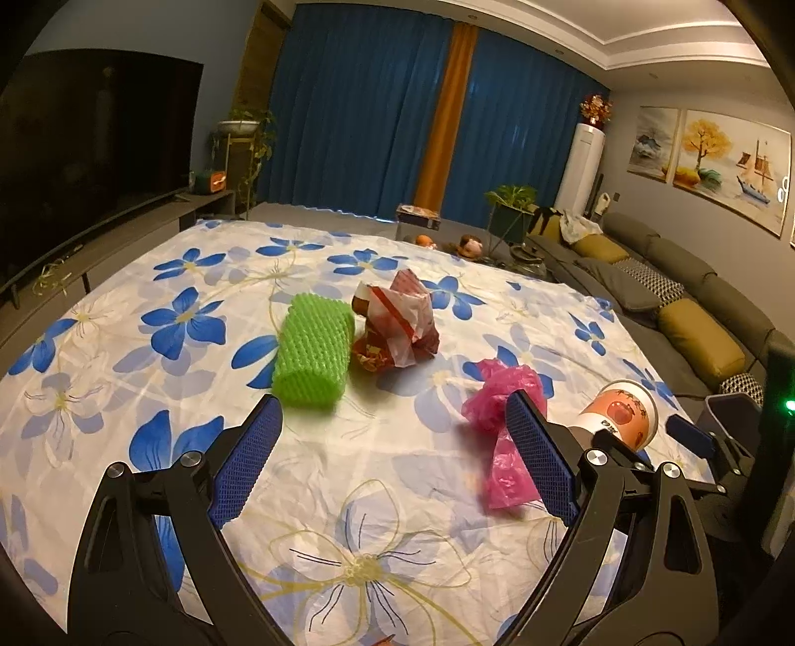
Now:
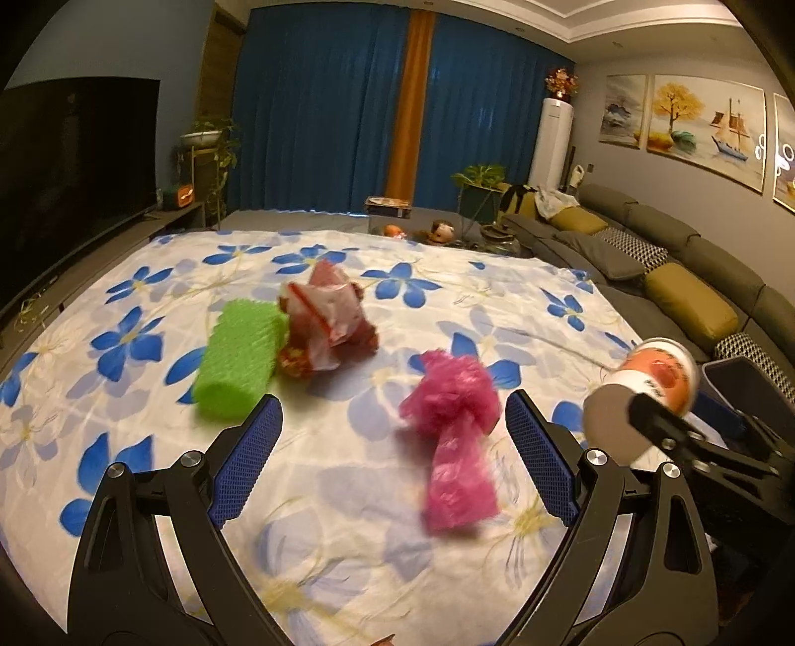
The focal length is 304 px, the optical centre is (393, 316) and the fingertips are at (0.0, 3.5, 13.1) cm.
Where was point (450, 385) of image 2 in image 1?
[513, 388]
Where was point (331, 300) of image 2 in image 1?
[415, 307]
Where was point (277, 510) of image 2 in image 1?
[356, 490]
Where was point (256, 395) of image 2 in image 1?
[340, 385]
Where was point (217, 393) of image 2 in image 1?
[295, 381]
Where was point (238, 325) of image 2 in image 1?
[314, 319]
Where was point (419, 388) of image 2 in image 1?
[484, 389]
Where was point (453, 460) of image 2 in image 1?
[510, 451]
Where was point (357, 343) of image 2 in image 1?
[422, 346]
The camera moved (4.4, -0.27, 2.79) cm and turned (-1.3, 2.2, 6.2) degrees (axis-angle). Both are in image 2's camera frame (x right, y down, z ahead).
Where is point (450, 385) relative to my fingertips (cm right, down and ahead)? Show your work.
Match in image 1: (513, 388)
Lens distortion: too large to triangulate
Depth ≈ 15.8 cm
Right of the camera ≈ 3.1 cm
Down from the camera ≈ 3.7 cm
Offset = (right, down, depth) - fingertips = (3.1, 3.7, 15.8) - (0.0, 3.5, 13.1) = (3.1, 0.2, 2.7) cm
Would the fingertips close on that exact spot? no
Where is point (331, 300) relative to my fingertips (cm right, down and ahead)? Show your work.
Match in image 1: (415, 307)
Lens distortion: small
Without the rotation = (415, 307) rotated by (1.3, -2.2, -6.2) degrees = (402, 298)
Parallax in x = 402 - 331 = 71 px
Pixels from centre = 402 - 393 = 9 px
Depth = (focal length · move right - pixels from centre · move ahead) / parallax = (304 · 4.4 - 9 · 2.79) / 71 = (1337.6 - 25.11) / 71 = 1312.49 / 71 = 18.5 cm
Right of the camera = (x - centre x) · depth / focal length = (331 - 393) · 18.5 / 304 = -3.8 cm
Down from the camera = (y - centre y) · depth / focal length = (300 - 316) · 18.5 / 304 = -1.0 cm
Offset = (right, down, depth) - fingertips = (-3.8, -1.0, 18.5) - (0.0, 3.5, 13.1) = (-3.8, -4.5, 5.4) cm
Would the fingertips close on that exact spot? no
